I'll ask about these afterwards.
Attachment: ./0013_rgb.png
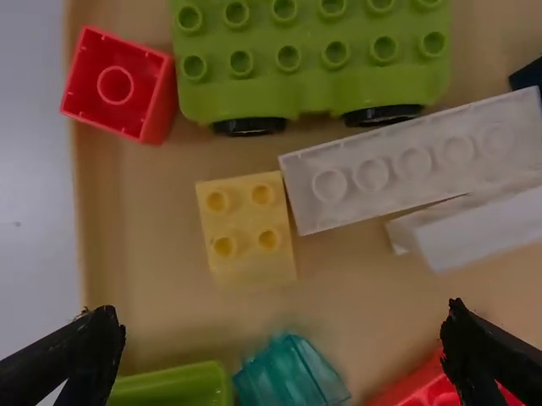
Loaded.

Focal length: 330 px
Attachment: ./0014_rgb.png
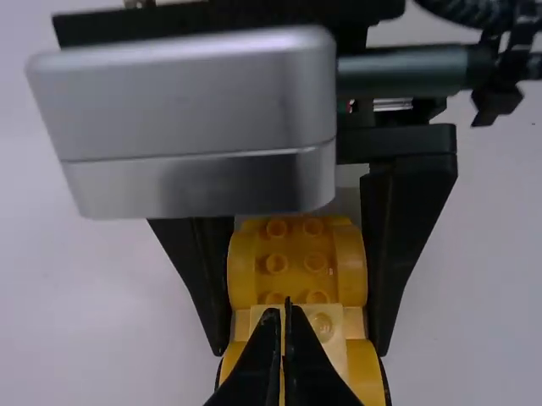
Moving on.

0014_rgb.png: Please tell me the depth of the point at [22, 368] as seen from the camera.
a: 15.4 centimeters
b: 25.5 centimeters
a: 15.4 centimeters

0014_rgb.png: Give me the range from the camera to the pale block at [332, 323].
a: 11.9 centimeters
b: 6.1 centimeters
a: 11.9 centimeters

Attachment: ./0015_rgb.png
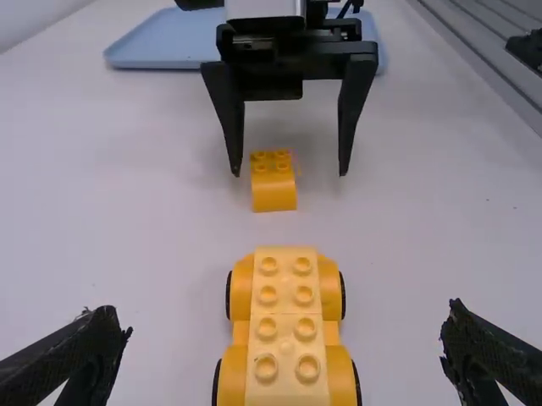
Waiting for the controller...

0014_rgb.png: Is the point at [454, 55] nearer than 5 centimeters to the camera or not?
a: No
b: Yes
a: No

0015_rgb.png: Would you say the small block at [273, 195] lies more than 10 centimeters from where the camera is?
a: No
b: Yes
b: Yes

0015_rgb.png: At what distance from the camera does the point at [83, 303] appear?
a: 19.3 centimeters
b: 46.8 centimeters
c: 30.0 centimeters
a: 19.3 centimeters

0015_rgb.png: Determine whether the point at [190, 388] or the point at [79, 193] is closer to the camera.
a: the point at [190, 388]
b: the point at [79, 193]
a: the point at [190, 388]

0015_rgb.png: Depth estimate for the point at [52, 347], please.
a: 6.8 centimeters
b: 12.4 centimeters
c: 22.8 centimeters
a: 6.8 centimeters

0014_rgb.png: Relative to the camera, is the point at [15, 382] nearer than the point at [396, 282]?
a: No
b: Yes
a: No

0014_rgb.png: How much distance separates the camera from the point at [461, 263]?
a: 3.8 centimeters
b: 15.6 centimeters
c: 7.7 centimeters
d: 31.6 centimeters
b: 15.6 centimeters

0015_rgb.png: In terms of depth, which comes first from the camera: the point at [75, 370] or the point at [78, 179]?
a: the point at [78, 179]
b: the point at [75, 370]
b: the point at [75, 370]

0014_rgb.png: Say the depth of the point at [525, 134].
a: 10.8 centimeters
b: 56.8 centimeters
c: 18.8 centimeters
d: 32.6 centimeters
c: 18.8 centimeters

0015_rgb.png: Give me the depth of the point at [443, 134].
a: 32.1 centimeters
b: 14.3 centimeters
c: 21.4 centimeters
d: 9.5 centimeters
a: 32.1 centimeters

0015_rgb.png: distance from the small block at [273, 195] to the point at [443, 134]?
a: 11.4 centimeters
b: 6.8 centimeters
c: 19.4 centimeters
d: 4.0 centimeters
c: 19.4 centimeters

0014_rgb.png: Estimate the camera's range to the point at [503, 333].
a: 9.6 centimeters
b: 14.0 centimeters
b: 14.0 centimeters

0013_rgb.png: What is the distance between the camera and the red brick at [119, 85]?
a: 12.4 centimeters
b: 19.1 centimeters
a: 12.4 centimeters

